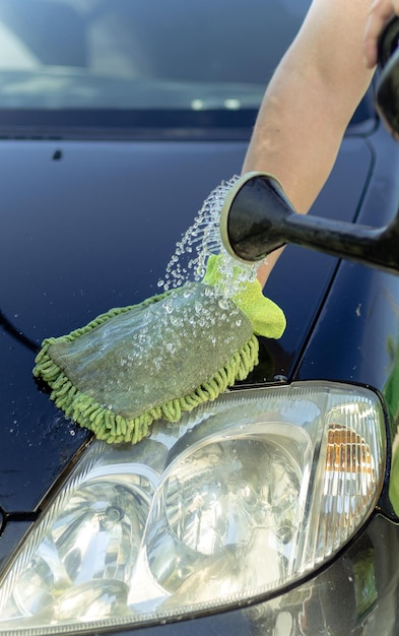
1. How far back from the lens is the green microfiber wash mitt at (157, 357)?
119.5 cm
